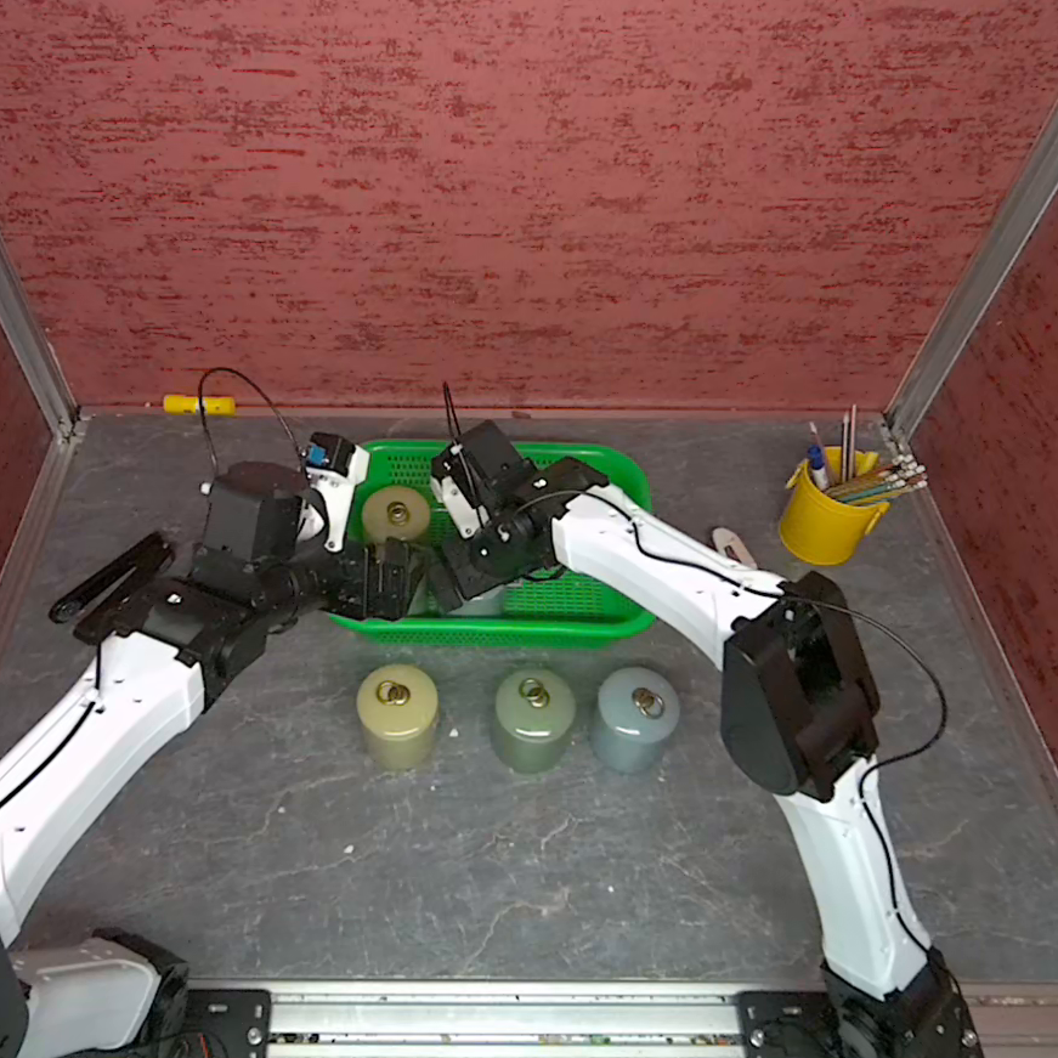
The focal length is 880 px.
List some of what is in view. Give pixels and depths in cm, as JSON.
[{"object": "green tea canister", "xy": [536, 708], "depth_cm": 86.0}, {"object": "grey-blue tea canister", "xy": [638, 712], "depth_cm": 85.5}, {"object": "blue pen in cup", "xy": [816, 459], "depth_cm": 102.9}, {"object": "aluminium front rail", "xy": [510, 1046], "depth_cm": 76.8}, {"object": "yellow pen cup", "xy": [822, 530], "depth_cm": 103.8}, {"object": "black tongs tool", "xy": [113, 583], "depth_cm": 102.6}]
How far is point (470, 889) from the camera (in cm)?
83.8
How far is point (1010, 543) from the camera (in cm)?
106.0
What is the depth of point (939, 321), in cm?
114.1
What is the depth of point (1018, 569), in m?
1.038
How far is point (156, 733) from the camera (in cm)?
53.2
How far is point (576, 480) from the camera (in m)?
0.714
